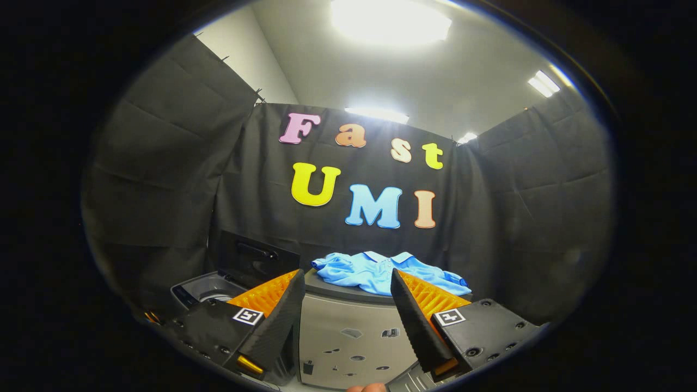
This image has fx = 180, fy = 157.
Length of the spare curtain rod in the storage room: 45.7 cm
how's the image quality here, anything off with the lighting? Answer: The overhead lights are blown out to white and the fisheye lens leaves the corners black.
Camera-to-surface at [384, 110] range? Give it in centimeters. Answer in a sentence. Answer: The surface at [384, 110] has a depth from the camera of 266.0 centimeters.
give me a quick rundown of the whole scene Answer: Black curtains surround the work area, and the back one has colourful letters spelling "Fast UMI". In front of it a light blue collared garment lies on a dark surface above a pale panel with dark patches. Two black gripper fingers with orange inserts and square markers reach in from the bottom, and bright ceiling lights are overhead.
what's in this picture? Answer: A fisheye view past two orange-padded gripper jaws toward a light blue garment lying on a dark surface, with colourful letters on a black curtain behind it.
Could you estimate how far the point at [349, 326] is from the camera? Give it in centimeters. Answer in a sentence. Answer: The estimated depth of the point at [349, 326] from the camera is 25.2 centimeters.
distance from camera to the surface at [474, 118]? Give it in centimeters. Answer in a sentence. Answer: From the lens, the surface at [474, 118] is about 227.2 centimeters away.
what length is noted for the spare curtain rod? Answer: The spare curtain rod is noted as 45.7 cm long.
